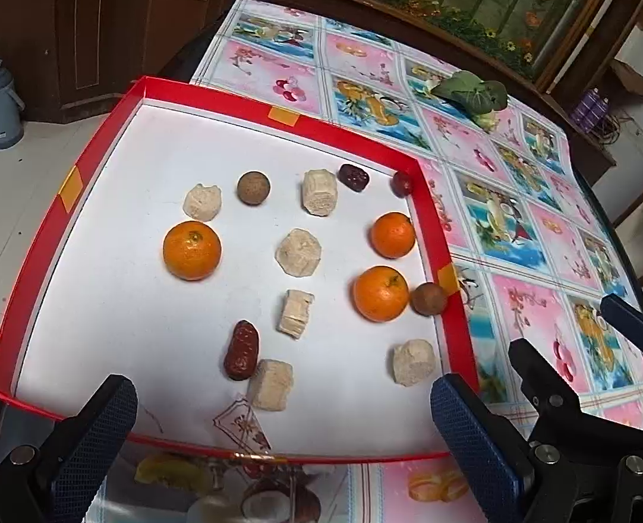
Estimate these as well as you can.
1. what is distance of the red tray at (x=40, y=276) to the camera
15.4 cm
2. Which sits further from the lens, pixel (x=336, y=32) or pixel (x=456, y=485)?
Pixel (x=336, y=32)
3. Say whether pixel (x=433, y=441) is located less than 27 cm from the camera that shot this. True or false?
True
